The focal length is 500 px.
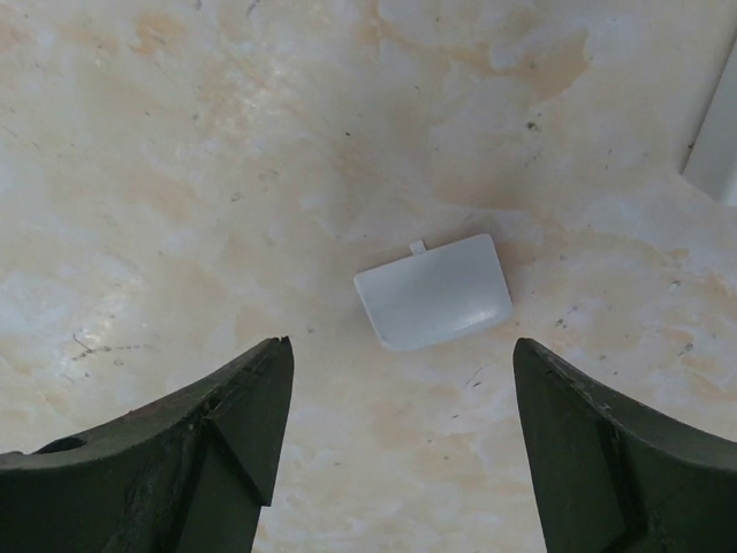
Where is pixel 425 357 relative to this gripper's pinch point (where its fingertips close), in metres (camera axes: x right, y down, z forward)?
(0.013, 0.010, 0.042)

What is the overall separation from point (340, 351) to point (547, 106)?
0.11 metres

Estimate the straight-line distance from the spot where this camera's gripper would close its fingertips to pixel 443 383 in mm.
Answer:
56

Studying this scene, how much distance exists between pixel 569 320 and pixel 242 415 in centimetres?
12.4

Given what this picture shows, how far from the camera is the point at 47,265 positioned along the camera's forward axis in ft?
0.60

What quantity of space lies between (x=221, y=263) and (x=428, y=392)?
0.305 ft

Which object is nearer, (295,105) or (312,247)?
(295,105)

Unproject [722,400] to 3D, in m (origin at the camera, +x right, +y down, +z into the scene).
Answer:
(0.145, 0.051, 0.190)

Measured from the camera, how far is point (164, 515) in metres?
0.07

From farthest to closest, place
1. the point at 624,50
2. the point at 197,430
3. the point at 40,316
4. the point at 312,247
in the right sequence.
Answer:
the point at 40,316 → the point at 312,247 → the point at 624,50 → the point at 197,430

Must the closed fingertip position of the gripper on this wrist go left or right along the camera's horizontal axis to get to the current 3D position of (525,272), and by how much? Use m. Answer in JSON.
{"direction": "right", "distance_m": 0.045}

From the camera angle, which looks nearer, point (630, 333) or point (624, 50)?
point (624, 50)

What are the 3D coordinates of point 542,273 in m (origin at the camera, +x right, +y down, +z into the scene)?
(0.061, -0.001, 0.169)

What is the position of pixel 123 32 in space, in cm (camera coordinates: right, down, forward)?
(-6.8, -6.8, 14.5)

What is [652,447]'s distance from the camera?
2.62 inches

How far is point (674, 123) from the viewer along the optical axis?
0.14 m

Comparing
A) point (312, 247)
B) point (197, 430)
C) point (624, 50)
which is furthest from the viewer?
point (312, 247)

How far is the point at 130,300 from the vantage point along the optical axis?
0.618 feet

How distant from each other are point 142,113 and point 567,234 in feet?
0.46

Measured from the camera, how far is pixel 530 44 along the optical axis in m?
0.14

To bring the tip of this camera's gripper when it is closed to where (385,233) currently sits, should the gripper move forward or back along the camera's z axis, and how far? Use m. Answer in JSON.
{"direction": "forward", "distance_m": 0.019}

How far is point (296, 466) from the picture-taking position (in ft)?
0.74

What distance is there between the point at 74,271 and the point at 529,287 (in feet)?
0.53

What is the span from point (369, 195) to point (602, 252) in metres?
0.08

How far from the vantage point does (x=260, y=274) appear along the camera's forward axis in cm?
17.9

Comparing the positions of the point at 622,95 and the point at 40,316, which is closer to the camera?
the point at 622,95

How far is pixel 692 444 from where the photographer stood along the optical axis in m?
0.07
